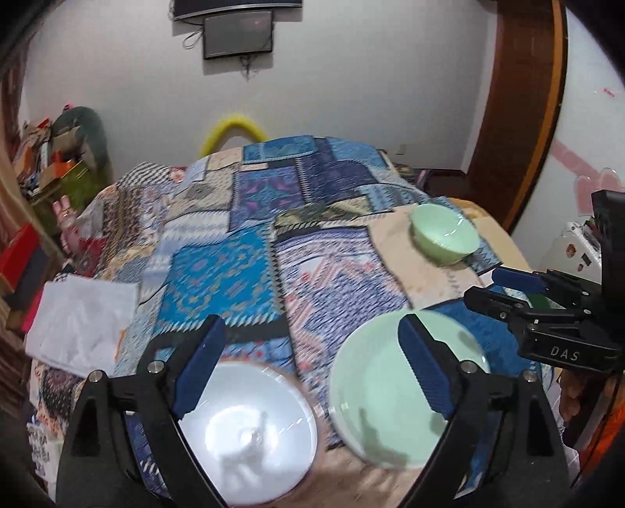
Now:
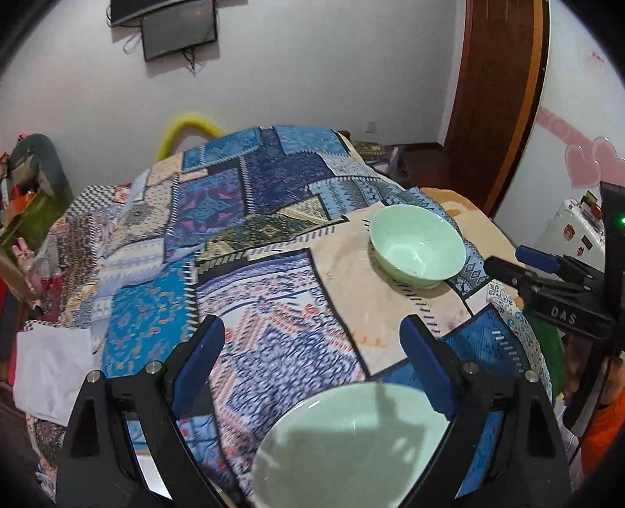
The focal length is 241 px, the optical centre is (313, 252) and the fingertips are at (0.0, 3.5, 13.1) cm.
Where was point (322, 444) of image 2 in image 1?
[382, 357]
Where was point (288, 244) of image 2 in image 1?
[351, 221]
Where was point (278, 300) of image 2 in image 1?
[345, 257]
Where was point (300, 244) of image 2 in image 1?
[360, 222]
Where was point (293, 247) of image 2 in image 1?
[355, 223]
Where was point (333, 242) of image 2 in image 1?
[384, 224]
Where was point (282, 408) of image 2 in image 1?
[352, 328]
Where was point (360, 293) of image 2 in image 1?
[406, 259]
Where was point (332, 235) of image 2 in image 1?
[383, 219]
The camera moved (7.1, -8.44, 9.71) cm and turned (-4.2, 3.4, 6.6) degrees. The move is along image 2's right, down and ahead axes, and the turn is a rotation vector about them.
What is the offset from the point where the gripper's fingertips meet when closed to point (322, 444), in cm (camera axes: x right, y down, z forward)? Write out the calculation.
In image 1: (382, 357)
Lens distortion: too large to triangulate
Depth ≈ 17.0 cm
Right of the camera ≈ 0.9 cm
Down from the camera ≈ 17.8 cm
From the fingertips = (right, down, depth) - fingertips = (0.9, 17.8, 17.0) - (0.0, 3.5, 13.1) = (0.9, 14.3, 3.9) cm
If I closed now, would that point be between the fingertips? no
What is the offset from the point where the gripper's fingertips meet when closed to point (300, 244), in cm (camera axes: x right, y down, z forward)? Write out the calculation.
In image 1: (360, 222)
Lens distortion: small
Without the rotation = (360, 222) rotated by (4.2, -3.4, -6.6) degrees = (341, 200)
Shift in y = 200 - 244 = -44 px
Pixels from centre = 200 - 252 = -52 px
Depth = (focal length × move down - pixels from centre × move ahead) / shift = (241 × (-8.44) - (-52) × 9.71) / (-44) = (-2034.04 - (-504.92)) / (-44) = -1529.12 / (-44) = 34.8 cm
Right of the camera = (x - centre x) × depth / focal length = (300 - 313) × 34.8 / 241 = -1.9 cm
Down from the camera = (y - centre y) × depth / focal length = (244 - 252) × 34.8 / 241 = -1.2 cm
From the fingertips = (right, down, depth) - fingertips = (-1.9, -1.2, 34.8) - (0.0, 3.5, 13.1) = (-1.9, -4.7, 21.7) cm
If I closed now, would that point be between the fingertips? no
